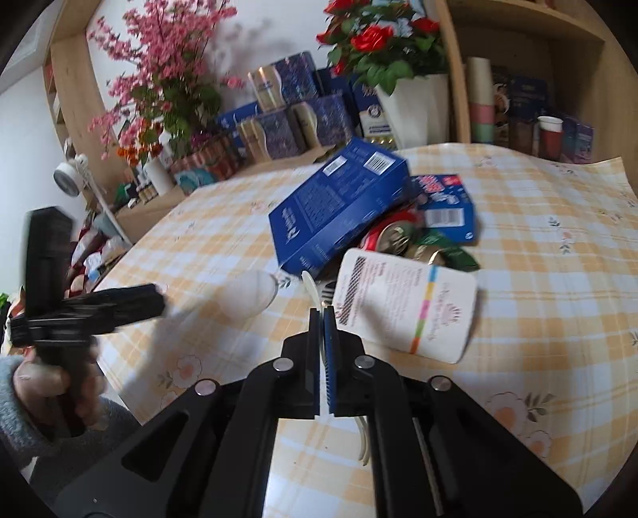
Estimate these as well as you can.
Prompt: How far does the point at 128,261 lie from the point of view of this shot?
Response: about 44.6 cm

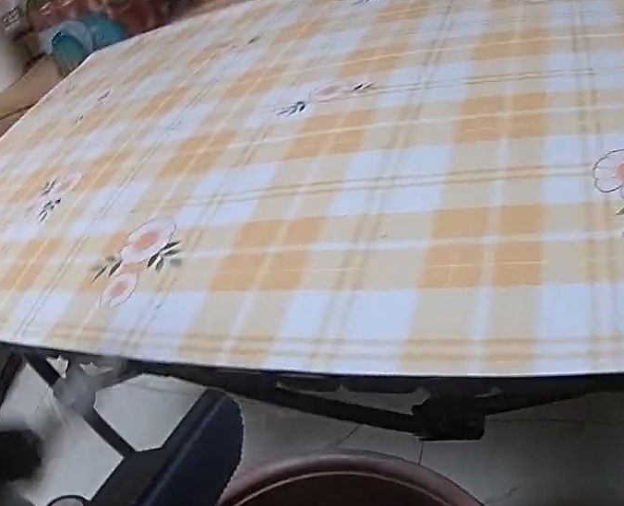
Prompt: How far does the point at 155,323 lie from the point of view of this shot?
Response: about 27.1 cm

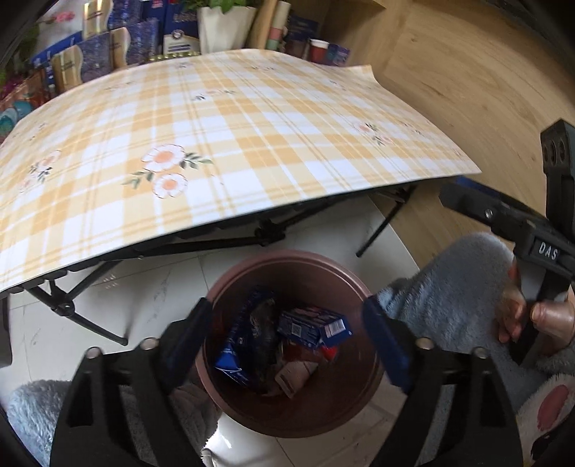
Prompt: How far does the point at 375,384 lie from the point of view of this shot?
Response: about 23.1 cm

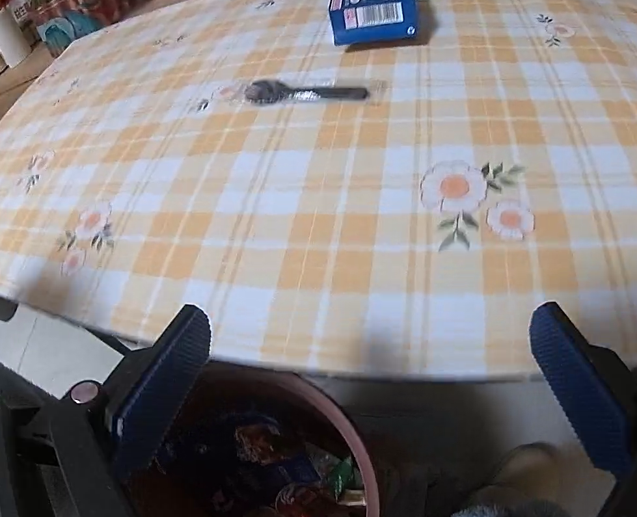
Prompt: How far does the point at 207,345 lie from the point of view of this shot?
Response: about 11.7 cm

